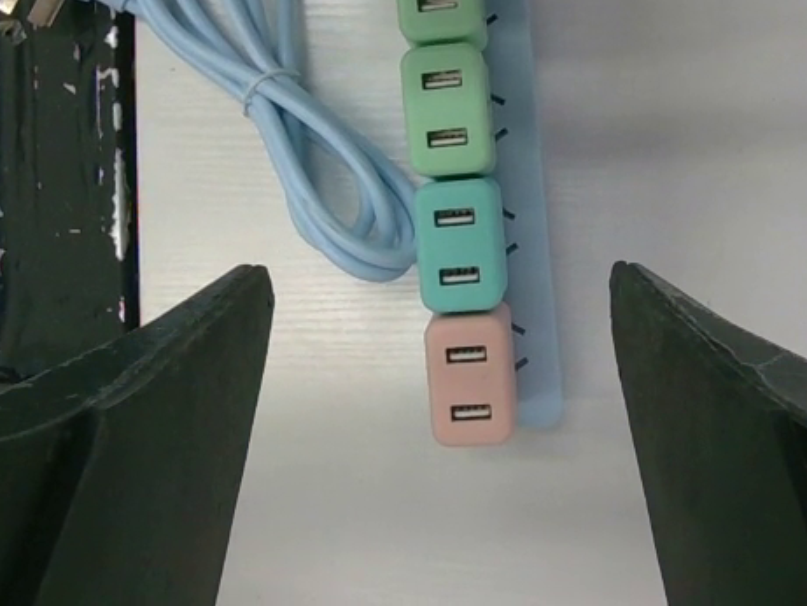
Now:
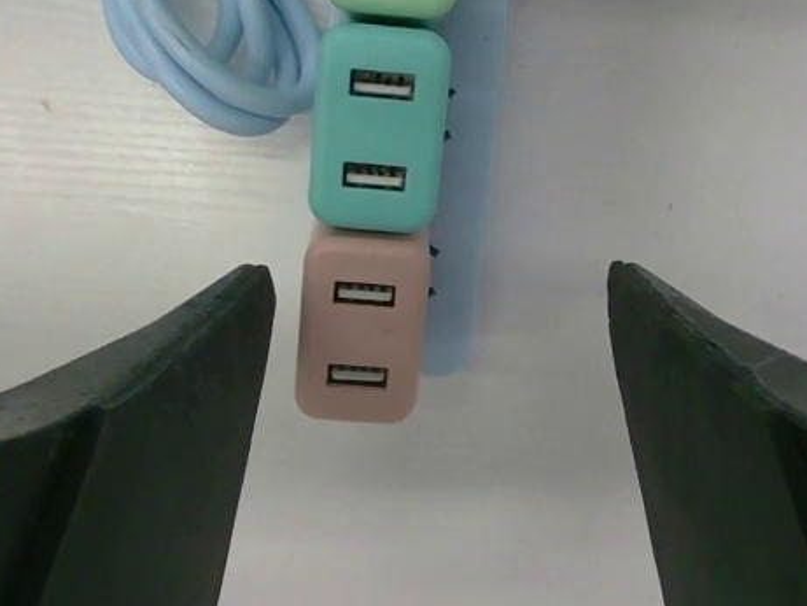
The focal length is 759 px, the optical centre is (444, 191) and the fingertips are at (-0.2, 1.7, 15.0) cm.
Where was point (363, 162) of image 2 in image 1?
[450, 267]
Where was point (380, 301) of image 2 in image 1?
[478, 359]
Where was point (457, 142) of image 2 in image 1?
[520, 253]
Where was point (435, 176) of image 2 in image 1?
[500, 271]
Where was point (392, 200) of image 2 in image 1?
[474, 289]
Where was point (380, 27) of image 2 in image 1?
[448, 182]
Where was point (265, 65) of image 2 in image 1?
[391, 234]
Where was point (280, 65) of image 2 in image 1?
[401, 232]
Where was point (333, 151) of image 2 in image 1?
[431, 263]
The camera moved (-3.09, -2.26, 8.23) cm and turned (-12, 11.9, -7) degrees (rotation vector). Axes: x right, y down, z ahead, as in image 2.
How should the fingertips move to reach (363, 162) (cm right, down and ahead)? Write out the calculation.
Same point in image 1: (450, 267)
Lens distortion: small
Corrected for the turn = (450, 267) rotated by (12, -11.9, 7) degrees = (290, 97)
Parallax in x = 290 − 363 = -73 px
Pixels from centre = 290 − 444 = -154 px
Depth = (focal length × move right − pixels from centre × move ahead) ÷ parallax = (759 × (-3.09) − (-154) × 8.23) ÷ (-73) = (-2345.31 − (-1267.42)) ÷ (-73) = -1077.89 ÷ (-73) = 14.8 cm
Right of the camera = (x − centre x) × depth ÷ focal length = (363 − 444) × 14.8 ÷ 759 = -1.6 cm
Down from the camera = (y − centre y) × depth ÷ focal length = (162 − 191) × 14.8 ÷ 759 = -0.6 cm
From the fingertips = (right, down, depth) − fingertips = (-1.6, -0.6, 14.8) − (-0.2, 1.7, 15.0) = (-1.4, -2.3, -0.2) cm
Would closing now pinch that exact spot? no
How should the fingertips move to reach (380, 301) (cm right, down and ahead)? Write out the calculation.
Same point in image 1: (478, 359)
Lens distortion: small
Corrected for the turn = (478, 359) rotated by (12, -11.9, 7) degrees = (309, 192)
Parallax in y = 192 − 301 = -109 px
Pixels from centre = 192 − 191 = 1 px
Depth = (focal length × move down − pixels from centre × move ahead) ÷ parallax = (759 × (-2.26) − 1 × 8.23) ÷ (-109) = (-1715.34 − 8.23) ÷ (-109) = -1723.57 ÷ (-109) = 15.8 cm
Right of the camera = (x − centre x) × depth ÷ focal length = (380 − 444) × 15.8 ÷ 759 = -1.3 cm
Down from the camera = (y − centre y) × depth ÷ focal length = (301 − 191) × 15.8 ÷ 759 = 2.3 cm
From the fingertips = (right, down, depth) − fingertips = (-1.3, 2.3, 15.8) − (-0.2, 1.7, 15.0) = (-1.1, 0.6, 0.8) cm
Would closing now pinch that exact spot? maybe
